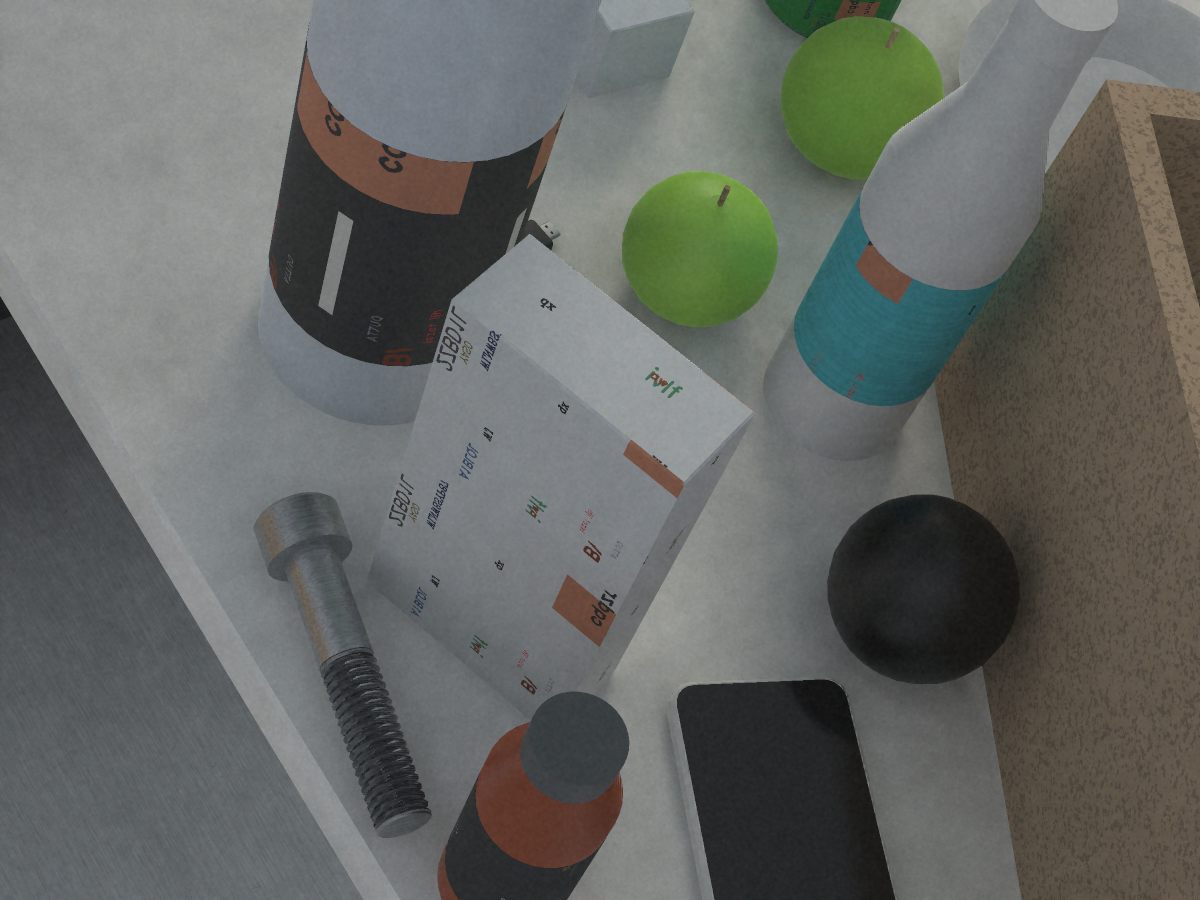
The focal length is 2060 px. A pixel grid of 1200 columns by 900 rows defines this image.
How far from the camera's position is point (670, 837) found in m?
0.72

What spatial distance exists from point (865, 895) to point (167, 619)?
940 mm

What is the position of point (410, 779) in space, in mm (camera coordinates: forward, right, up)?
(683, -63, -109)

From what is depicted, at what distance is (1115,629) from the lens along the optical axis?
27.00 inches

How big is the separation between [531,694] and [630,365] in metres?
0.16

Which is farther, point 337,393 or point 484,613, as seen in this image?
point 337,393

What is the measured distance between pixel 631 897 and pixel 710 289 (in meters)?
0.24

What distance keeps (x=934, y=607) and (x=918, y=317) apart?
105mm

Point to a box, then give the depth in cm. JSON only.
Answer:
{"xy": [548, 479], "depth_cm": 62.7}

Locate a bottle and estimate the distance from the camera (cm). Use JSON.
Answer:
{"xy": [539, 805], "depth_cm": 60.8}

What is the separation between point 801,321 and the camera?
0.79m

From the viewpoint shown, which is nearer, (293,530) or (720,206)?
(293,530)

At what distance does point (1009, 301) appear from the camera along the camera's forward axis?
790 mm

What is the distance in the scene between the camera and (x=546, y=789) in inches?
23.62

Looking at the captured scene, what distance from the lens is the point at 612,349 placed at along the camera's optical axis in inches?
23.83

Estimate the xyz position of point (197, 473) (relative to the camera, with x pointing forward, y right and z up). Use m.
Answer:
(0.750, -0.146, -0.009)

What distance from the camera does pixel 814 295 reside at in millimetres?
781

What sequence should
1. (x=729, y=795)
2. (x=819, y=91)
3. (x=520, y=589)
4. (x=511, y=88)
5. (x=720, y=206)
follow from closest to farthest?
(x=511, y=88), (x=520, y=589), (x=729, y=795), (x=720, y=206), (x=819, y=91)

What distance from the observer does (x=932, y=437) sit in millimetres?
841
